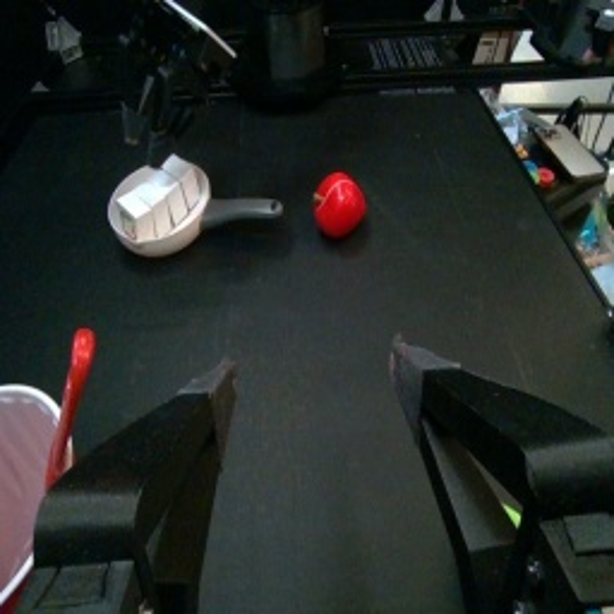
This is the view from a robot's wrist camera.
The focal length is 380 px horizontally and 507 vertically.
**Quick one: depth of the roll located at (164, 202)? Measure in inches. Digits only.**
15.7

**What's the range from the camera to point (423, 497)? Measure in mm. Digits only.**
279

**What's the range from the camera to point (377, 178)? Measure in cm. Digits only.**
48.4

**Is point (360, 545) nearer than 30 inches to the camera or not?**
Yes

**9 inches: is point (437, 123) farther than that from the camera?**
Yes

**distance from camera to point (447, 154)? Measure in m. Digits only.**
0.510

